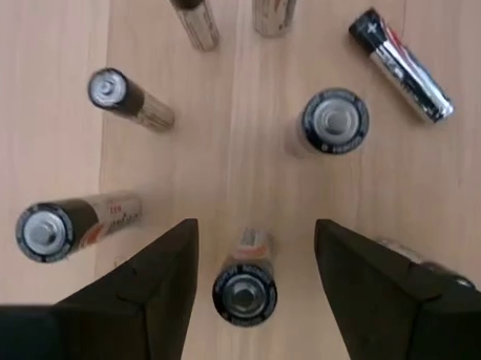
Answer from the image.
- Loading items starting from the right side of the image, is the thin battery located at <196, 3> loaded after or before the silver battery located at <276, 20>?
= after
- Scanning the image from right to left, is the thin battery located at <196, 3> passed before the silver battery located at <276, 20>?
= no
